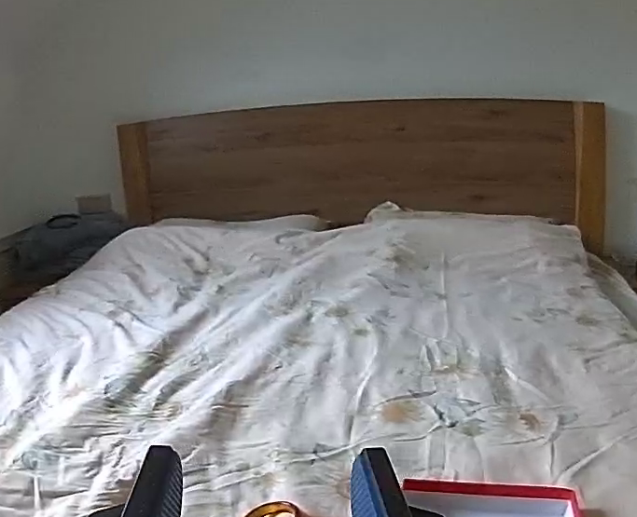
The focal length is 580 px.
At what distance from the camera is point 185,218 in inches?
88.39

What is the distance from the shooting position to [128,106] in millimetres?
2214

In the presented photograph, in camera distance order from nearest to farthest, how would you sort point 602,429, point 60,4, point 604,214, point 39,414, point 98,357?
point 602,429 < point 39,414 < point 98,357 < point 604,214 < point 60,4

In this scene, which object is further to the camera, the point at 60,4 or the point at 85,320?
the point at 60,4

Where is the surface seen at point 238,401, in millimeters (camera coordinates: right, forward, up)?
(-126, 883, -226)

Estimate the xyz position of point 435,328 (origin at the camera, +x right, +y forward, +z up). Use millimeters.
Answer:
(245, 1181, -143)

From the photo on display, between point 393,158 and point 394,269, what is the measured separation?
0.661 meters

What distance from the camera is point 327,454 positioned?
2.446ft

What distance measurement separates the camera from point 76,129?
2.266m

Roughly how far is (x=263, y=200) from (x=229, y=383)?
132.0cm

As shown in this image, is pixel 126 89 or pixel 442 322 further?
pixel 126 89

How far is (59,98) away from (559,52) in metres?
2.020

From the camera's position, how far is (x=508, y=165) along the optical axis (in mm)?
1987

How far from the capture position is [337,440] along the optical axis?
30.73 inches

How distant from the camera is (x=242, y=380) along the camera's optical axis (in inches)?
37.16

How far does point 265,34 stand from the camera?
2073mm

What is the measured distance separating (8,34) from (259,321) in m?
1.756

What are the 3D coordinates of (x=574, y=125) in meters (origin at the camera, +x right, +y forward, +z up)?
(0.931, 1.912, 0.497)

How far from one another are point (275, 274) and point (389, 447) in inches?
34.17

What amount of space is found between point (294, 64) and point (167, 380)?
146.0cm

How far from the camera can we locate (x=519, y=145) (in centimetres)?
196.8

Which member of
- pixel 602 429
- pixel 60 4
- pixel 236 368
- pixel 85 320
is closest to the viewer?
pixel 602 429

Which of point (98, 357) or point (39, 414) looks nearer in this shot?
point (39, 414)
